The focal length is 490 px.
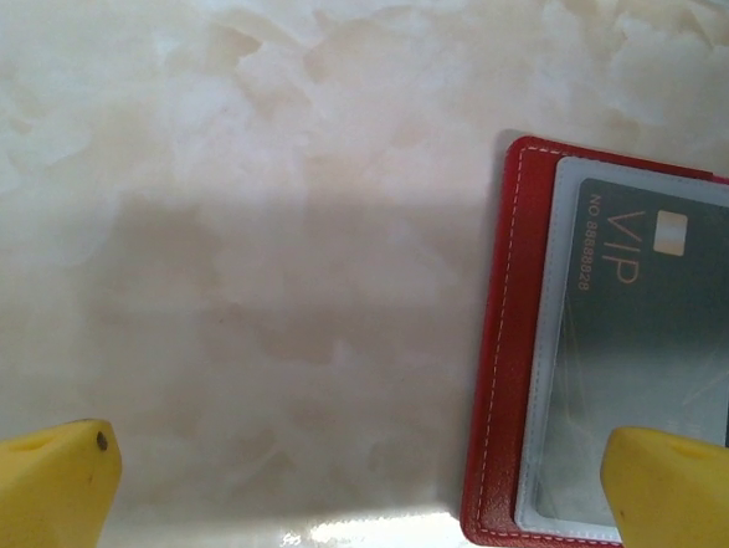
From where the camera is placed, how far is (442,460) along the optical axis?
0.416ft

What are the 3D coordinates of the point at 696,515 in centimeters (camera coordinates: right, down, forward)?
(4.8, 3.5, 7.1)

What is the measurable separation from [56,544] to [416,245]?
9.6cm

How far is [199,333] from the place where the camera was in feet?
0.399

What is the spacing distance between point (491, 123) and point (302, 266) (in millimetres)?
64

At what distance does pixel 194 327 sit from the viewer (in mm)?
121

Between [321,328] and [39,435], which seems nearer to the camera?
[39,435]

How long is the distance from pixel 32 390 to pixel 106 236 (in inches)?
1.62

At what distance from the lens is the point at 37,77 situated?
0.393 feet

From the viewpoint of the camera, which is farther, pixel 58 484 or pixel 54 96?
pixel 54 96

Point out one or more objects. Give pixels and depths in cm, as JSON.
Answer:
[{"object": "tabletop", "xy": [216, 153], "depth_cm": 12.4}, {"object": "card holder", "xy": [497, 341], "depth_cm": 12.3}]

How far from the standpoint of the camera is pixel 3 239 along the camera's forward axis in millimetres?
117

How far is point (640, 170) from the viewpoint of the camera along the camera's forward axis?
12.9 centimetres

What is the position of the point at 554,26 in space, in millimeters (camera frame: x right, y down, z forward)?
(53, -69, 136)

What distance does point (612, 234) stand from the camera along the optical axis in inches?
4.95

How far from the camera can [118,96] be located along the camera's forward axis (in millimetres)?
122

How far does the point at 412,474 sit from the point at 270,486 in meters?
0.036
